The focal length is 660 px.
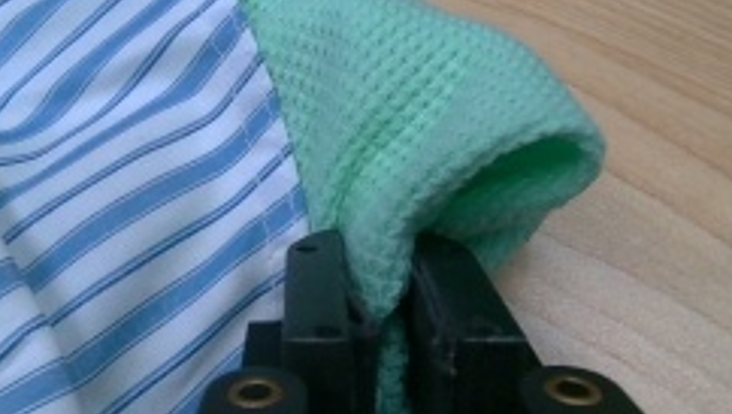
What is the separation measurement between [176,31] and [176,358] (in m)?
0.060

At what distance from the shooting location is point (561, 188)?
0.308 feet

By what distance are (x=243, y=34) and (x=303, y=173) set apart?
0.106 feet

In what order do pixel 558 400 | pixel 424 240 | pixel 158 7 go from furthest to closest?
pixel 158 7, pixel 424 240, pixel 558 400

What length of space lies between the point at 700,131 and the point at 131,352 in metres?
0.112

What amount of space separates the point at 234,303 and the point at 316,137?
28mm

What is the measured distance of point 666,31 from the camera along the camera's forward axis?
14.5 cm

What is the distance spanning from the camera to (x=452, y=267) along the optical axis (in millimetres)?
86

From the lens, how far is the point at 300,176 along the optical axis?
105 millimetres

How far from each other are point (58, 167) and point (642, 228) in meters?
0.101

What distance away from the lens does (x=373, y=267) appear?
0.296ft

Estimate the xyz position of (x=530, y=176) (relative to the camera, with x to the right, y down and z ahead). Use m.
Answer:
(0.023, -0.004, 0.093)

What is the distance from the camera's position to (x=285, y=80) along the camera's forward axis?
0.369 feet

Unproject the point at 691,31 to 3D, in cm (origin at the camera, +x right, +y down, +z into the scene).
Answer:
(6.8, -3.7, 14.5)

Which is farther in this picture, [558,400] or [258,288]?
[258,288]

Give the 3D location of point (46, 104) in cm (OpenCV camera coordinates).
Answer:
(-5.4, -1.7, 10.8)

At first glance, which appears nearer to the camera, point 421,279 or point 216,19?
point 421,279

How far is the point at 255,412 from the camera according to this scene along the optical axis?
0.062 m

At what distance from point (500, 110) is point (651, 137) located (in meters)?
0.059

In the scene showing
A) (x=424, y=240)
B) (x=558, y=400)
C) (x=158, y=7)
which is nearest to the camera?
(x=558, y=400)

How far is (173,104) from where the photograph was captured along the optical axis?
0.369 ft

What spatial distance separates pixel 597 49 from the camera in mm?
143

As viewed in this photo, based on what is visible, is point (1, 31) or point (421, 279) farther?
point (1, 31)
